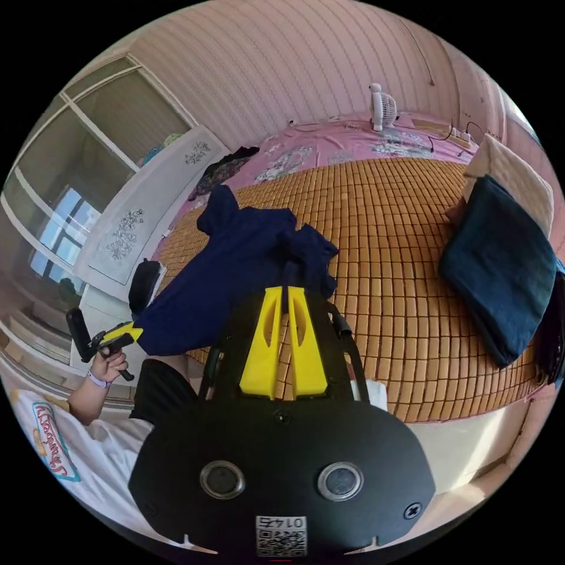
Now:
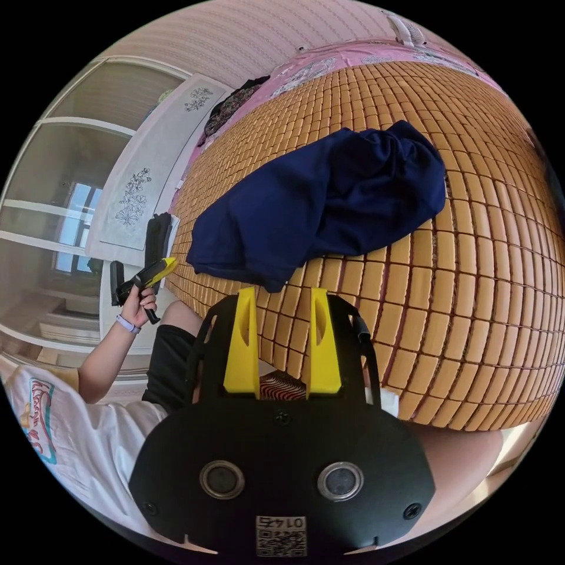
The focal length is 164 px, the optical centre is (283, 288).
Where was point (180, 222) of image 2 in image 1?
[167, 272]
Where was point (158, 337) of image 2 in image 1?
[144, 369]
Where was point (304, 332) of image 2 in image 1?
hidden
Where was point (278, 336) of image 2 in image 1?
hidden
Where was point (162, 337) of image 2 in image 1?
[149, 368]
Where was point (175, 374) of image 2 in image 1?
[162, 395]
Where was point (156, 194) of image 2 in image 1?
[145, 236]
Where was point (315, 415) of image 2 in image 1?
on the gripper
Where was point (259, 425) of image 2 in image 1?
on the gripper
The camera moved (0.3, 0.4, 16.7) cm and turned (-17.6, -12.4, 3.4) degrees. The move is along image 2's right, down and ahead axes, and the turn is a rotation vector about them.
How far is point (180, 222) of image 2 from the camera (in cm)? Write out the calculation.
In image 1: (167, 272)
Lens distortion: too large to triangulate
Estimated depth ~ 55.6 cm
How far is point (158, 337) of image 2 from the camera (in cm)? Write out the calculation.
In image 1: (144, 369)
Lens distortion: too large to triangulate
Estimated depth ~ 33.7 cm
